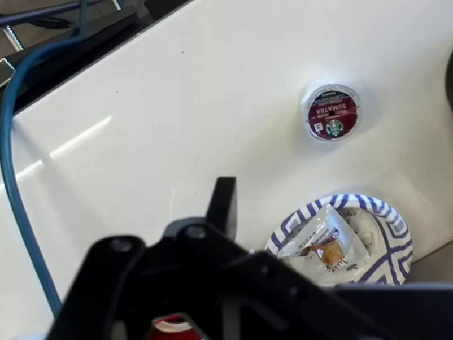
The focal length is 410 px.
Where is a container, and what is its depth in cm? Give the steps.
Position in the image: (331, 112)
Endpoints: (331, 85), (331, 141)
Span in the image = 141 - 85 = 56 px
True span ≈ 4.6 cm
Distance = focal length * true span / span in the image = 410 * 4.6 / 56 = 33.7 cm
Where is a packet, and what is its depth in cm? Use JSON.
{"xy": [325, 241], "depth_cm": 38.7}
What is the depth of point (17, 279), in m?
0.40
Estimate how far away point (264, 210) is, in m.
0.41
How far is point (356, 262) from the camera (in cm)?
43.8
